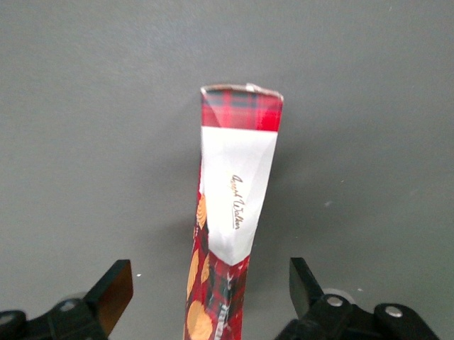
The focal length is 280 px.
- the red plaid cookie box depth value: 17.0 cm
